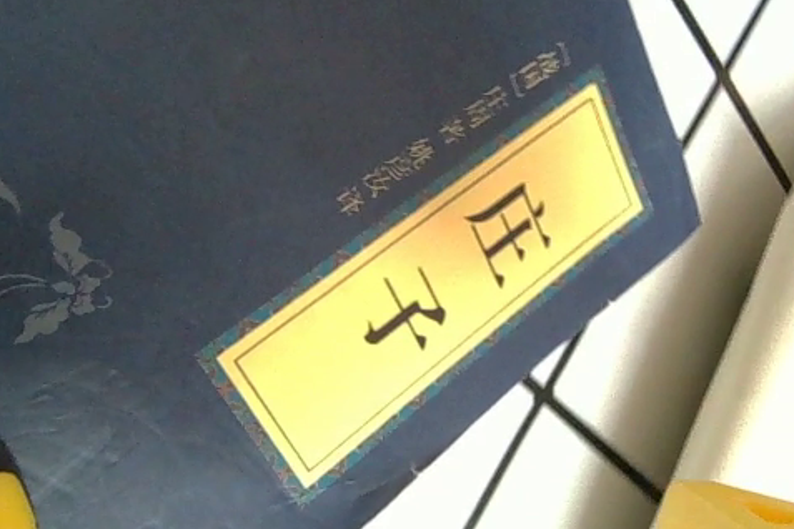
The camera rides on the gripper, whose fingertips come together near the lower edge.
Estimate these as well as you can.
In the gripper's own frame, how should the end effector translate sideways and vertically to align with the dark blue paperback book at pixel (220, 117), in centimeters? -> 1.8 cm to the left, 4.9 cm up
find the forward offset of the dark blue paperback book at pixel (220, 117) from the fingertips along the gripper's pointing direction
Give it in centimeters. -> 3.0 cm
